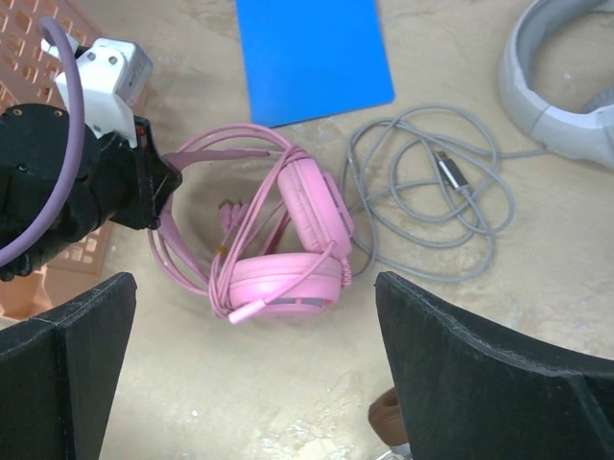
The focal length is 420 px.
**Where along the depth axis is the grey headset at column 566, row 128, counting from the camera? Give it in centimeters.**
The distance from the camera to the grey headset at column 566, row 128 is 35.8 cm.

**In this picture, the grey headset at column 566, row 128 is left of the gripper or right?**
In the photo, the grey headset at column 566, row 128 is found to the right of the gripper.

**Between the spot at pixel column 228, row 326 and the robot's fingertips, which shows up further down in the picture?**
In the picture, the spot at pixel column 228, row 326 appears further down.

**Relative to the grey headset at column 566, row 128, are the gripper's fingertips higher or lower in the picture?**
The gripper's fingertips are lower in the picture.

